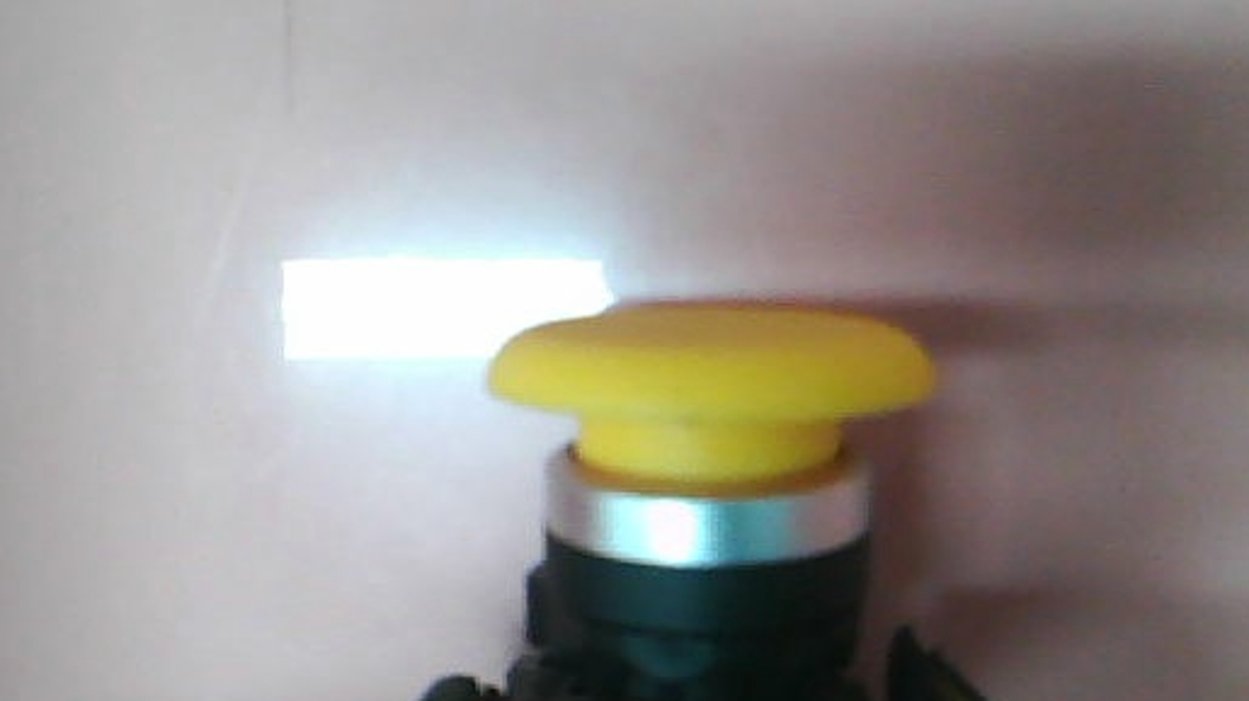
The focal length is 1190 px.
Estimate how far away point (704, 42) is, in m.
0.127
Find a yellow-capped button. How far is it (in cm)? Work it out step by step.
Pixel: (692, 396)
Edge pixels: (500, 395), (925, 395)
Size in pixels = 925 - 500 = 425 px
Physical size ≈ 3.5 cm
Depth = focal length · physical size / size in pixels = 1190 · 3.5 / 425 = 9.8 cm
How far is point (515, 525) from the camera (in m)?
0.138
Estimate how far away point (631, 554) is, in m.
0.094
